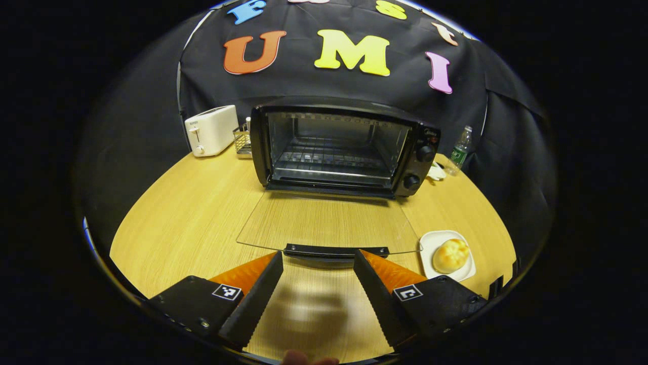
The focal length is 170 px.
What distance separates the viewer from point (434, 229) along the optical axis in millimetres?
242

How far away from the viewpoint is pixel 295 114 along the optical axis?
20.9cm

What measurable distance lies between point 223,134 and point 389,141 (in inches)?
19.21

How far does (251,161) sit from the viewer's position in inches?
16.01

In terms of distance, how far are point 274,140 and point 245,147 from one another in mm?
198

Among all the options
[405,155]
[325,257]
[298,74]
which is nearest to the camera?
[325,257]

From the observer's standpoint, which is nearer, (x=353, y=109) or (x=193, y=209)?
(x=353, y=109)

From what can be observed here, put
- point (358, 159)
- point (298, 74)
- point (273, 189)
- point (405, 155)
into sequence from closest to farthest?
1. point (405, 155)
2. point (273, 189)
3. point (358, 159)
4. point (298, 74)

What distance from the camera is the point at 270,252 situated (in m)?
0.205

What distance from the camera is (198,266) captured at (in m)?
0.156

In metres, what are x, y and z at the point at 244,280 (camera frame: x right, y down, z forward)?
(-0.053, 0.072, 0.084)

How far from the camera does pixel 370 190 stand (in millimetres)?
295

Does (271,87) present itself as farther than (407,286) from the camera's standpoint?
Yes

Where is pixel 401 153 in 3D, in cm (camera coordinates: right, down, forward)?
(13.4, -6.4, 24.6)

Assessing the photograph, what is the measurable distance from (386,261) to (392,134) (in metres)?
0.260

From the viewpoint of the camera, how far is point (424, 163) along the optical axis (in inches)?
9.36

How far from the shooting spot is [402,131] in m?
0.234

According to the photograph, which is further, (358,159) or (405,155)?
(358,159)

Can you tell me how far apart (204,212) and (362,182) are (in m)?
0.311

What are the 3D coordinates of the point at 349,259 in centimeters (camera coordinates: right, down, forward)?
(3.3, 10.1, 17.9)

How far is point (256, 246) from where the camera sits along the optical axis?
20.9 cm

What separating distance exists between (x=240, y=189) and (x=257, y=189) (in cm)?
4.0

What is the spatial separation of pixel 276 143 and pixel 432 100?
2.433ft
